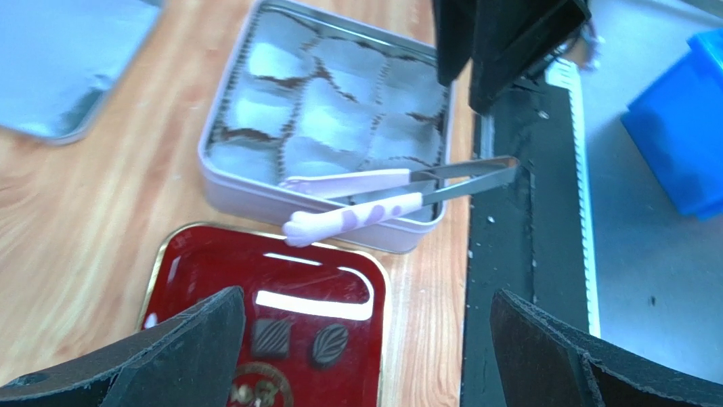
Does the silver tin seen at (x=266, y=198) lie more than 7.9 centimetres away from the gripper's fingertips in a direct line? yes
The blue bin seen at (x=713, y=132): which way does the tray seen at (x=214, y=275) have to move to get there, right or left? right
Would the fingertips end up beyond the tray seen at (x=214, y=275) if the gripper moved forward exactly 5 centimetres? no
To head to the silver tin seen at (x=266, y=198), should the tray seen at (x=214, y=275) move down or up in the image? up
Given the silver tin seen at (x=266, y=198), is the blue bin seen at (x=713, y=132) down or up from it in the picture? up
